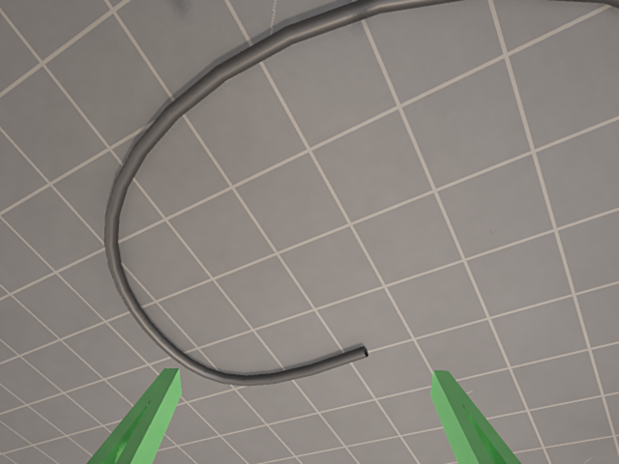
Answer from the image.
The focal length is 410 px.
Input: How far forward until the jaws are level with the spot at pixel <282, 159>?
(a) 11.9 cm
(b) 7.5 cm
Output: a
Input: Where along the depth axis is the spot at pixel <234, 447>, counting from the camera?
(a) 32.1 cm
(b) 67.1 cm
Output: a
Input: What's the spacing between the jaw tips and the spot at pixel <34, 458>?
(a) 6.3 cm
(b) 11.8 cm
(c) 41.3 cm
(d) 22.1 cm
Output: c
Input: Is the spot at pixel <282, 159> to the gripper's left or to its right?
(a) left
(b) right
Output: a
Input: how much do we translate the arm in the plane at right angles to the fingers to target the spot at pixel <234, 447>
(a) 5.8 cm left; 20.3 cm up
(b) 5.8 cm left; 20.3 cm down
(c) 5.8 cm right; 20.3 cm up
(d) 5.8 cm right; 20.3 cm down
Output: b
